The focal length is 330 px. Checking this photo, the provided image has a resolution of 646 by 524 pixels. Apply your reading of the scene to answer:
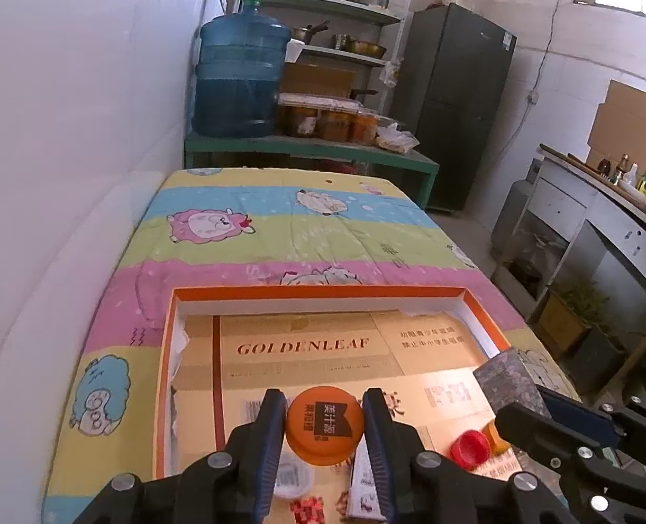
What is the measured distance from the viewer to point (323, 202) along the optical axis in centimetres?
55.3

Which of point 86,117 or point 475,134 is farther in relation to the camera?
point 475,134

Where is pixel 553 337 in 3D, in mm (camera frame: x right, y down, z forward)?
(993, 282, 1116)

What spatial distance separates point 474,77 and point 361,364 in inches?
84.36

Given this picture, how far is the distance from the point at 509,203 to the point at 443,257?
57.86 inches

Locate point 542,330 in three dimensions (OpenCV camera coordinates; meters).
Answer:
(0.971, 0.263, 1.175)

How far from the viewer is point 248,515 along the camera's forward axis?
0.187ft

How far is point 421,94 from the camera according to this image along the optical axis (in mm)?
1761

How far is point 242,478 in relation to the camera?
0.218 feet

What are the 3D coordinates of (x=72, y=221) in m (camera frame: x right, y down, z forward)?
(-0.221, -0.046, 0.225)

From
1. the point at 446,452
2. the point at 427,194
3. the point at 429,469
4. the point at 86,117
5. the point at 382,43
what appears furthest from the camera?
the point at 382,43

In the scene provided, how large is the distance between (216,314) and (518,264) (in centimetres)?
157.8

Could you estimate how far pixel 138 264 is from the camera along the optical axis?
32.9cm

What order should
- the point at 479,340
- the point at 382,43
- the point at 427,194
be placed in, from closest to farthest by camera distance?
1. the point at 479,340
2. the point at 427,194
3. the point at 382,43

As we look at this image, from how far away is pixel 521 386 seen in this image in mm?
122

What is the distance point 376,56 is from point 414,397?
207.3 centimetres

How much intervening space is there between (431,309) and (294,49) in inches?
48.66

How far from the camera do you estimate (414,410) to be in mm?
222

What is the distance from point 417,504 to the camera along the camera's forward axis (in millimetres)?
59

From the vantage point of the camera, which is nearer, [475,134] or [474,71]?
[474,71]

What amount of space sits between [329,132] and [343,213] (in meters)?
0.579

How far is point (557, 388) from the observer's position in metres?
0.268

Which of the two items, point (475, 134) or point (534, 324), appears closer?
point (534, 324)
